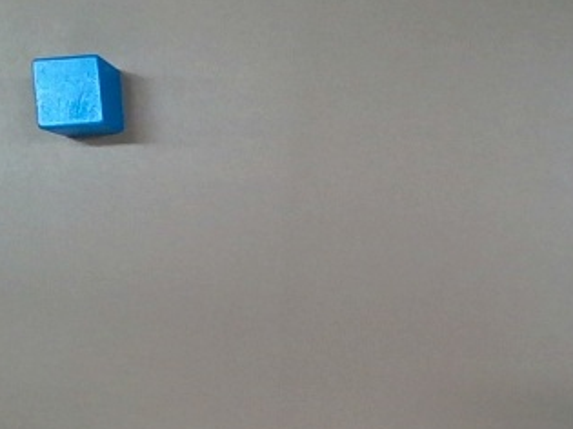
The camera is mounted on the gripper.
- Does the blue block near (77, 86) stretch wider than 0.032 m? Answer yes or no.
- Yes
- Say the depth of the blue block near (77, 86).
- Approx. 0.500 m
